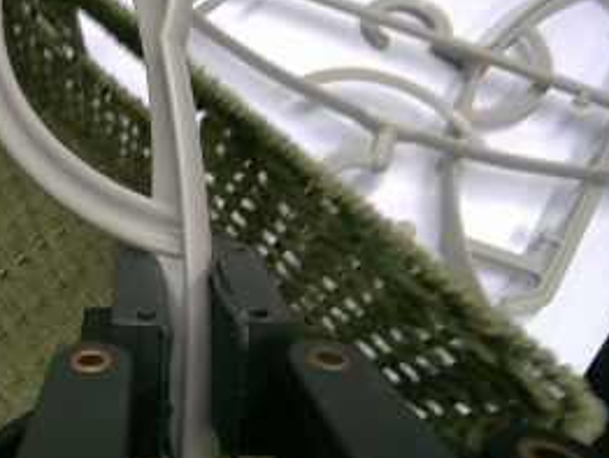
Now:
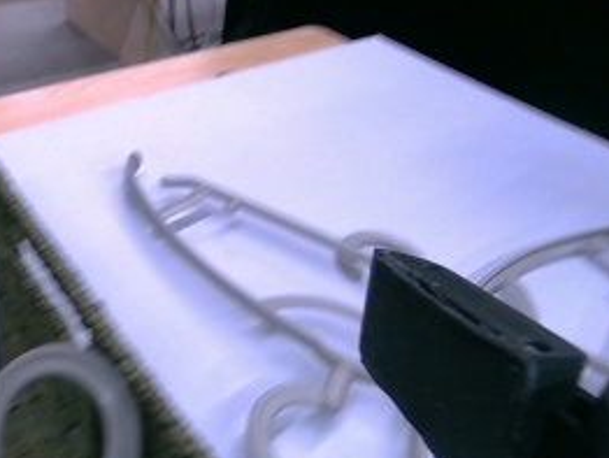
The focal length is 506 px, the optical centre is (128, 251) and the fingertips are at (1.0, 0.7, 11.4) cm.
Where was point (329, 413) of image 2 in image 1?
[376, 173]
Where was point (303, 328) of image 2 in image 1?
[344, 100]
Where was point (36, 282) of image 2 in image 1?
[96, 61]
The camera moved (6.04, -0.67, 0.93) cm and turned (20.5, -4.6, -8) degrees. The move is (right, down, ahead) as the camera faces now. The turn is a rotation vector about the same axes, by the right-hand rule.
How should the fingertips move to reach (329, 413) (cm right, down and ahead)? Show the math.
In image 1: (376, 173)
Lens distortion: small
With the camera's turn undone = (376, 173) rotated by (-20.5, 4.6, 8) degrees = (431, 398)
Parallax in x = 431 - 329 = 102 px
Pixels from centre = 431 - 128 = 303 px
Depth = (focal length · move right - pixels from centre · move ahead) / parallax = (506 · 6.04 - 303 · 0.93) / 102 = (3056.24 - 281.79) / 102 = 2774.45 / 102 = 27.2 cm
Right of the camera = (x - centre x) · depth / focal length = (329 - 128) · 27.2 / 506 = 10.8 cm
Down from the camera = (y - centre y) · depth / focal length = (413 - 251) · 27.2 / 506 = 8.7 cm
Offset = (right, down, depth) - fingertips = (10.8, 8.7, 27.2) - (1.0, 0.7, 11.4) = (9.8, 8.0, 15.8) cm
Would closing now pinch that exact spot? no
